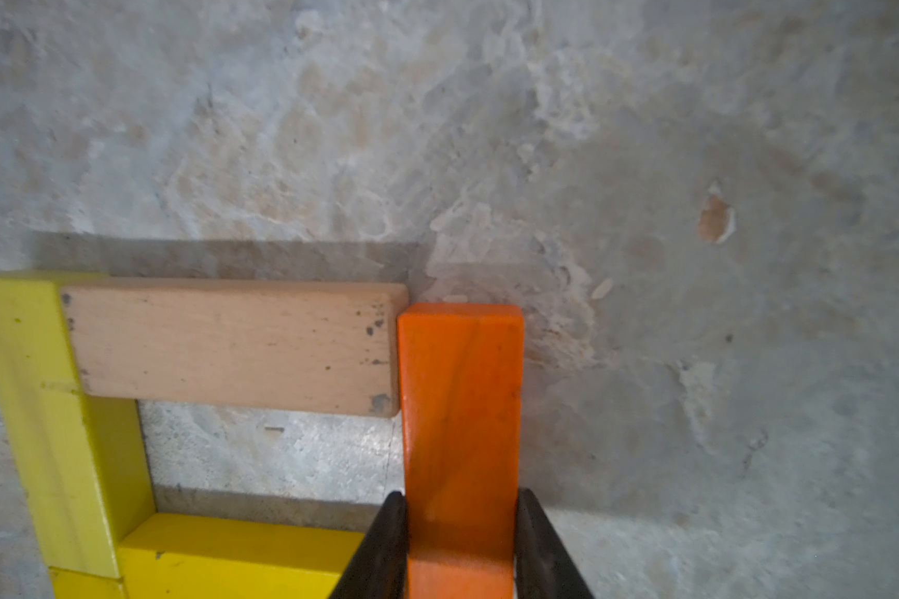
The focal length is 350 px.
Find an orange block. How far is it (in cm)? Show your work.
Position in the image: (458, 343)
Endpoints: (404, 451), (518, 451)
Apparent size = 518 - 404 = 114 px
Physical size ~ 2.7 cm
Depth = focal length * physical size / apparent size = 350 * 2.7 / 114 = 8.3 cm
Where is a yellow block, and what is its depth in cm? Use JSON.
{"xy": [74, 436], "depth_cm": 10.2}
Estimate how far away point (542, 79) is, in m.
0.08
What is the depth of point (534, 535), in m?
0.07
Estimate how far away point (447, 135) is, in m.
0.09
